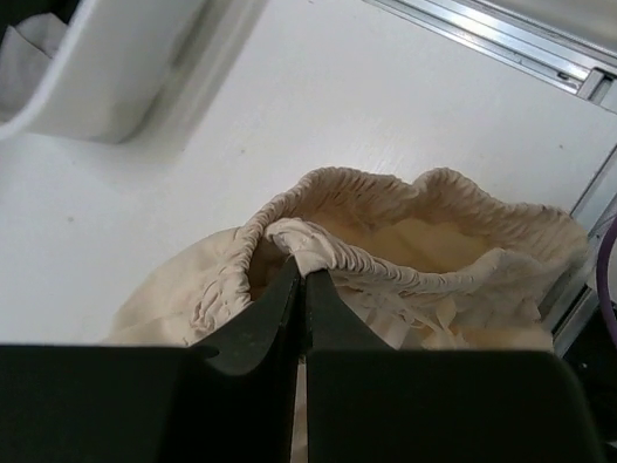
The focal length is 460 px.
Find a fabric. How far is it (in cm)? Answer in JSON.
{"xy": [29, 46], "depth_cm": 47.4}
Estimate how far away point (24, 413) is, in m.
0.031
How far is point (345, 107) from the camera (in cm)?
44.6
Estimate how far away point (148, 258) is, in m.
0.528
